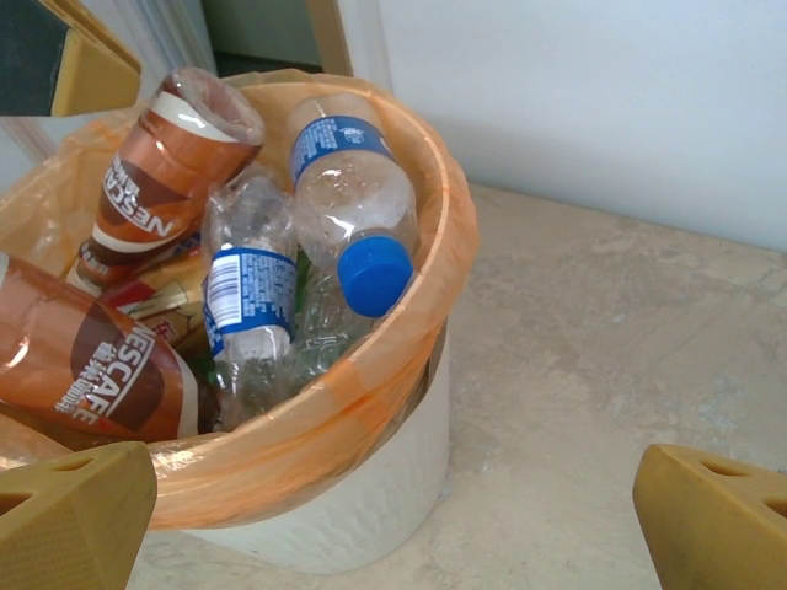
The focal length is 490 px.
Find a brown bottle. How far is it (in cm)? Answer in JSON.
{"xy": [83, 368], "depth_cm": 20.4}
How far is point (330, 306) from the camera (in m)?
0.233
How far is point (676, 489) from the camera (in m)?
0.081
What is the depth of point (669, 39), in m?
0.457
